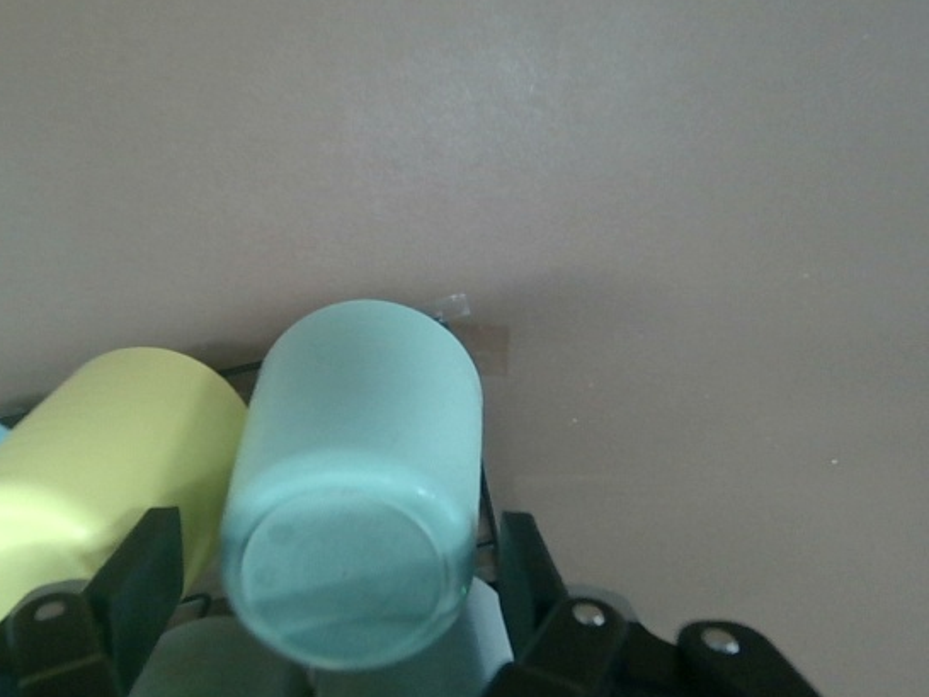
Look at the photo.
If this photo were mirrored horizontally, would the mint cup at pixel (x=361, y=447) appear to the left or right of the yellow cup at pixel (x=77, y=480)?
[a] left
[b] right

[a]

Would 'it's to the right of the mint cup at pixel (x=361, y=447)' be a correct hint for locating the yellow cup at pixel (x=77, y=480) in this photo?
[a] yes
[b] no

[b]

